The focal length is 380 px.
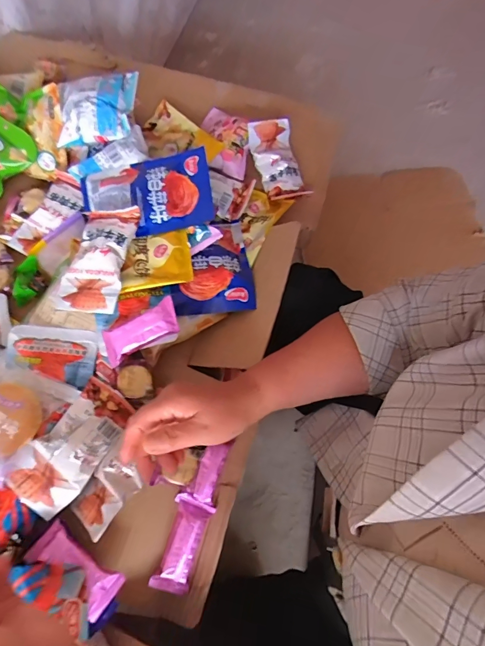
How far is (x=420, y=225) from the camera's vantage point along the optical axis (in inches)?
50.35

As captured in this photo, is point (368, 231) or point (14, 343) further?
point (368, 231)

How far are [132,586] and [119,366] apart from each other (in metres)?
0.245

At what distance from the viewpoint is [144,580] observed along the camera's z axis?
0.422 meters

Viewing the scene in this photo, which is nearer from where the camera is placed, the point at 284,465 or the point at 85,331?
the point at 85,331

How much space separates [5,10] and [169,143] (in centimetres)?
41.2

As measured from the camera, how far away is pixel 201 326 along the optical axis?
0.492 metres

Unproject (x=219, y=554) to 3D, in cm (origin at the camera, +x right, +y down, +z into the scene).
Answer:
(-2.8, 27.0, 44.2)

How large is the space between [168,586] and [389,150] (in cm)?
119.0

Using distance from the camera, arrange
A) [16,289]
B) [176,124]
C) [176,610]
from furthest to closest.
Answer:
1. [176,124]
2. [16,289]
3. [176,610]

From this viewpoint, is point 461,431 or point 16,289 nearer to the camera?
point 461,431

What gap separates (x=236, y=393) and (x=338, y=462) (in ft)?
0.505

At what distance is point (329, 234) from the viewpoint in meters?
1.322

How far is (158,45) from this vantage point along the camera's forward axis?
1.247m

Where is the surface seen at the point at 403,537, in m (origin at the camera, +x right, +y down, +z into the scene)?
(0.121, 0.162, 0.288)

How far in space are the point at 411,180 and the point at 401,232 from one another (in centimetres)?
17.0

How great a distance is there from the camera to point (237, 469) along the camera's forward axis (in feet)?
1.580

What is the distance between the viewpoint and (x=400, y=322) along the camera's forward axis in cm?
41.6

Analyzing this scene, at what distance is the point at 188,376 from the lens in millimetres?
493

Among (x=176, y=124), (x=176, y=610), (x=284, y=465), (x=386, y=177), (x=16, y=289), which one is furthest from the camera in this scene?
(x=386, y=177)

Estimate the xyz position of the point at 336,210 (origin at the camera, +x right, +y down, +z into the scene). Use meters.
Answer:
(0.308, -0.367, 1.269)

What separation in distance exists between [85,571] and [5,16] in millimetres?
885

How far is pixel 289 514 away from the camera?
881 mm
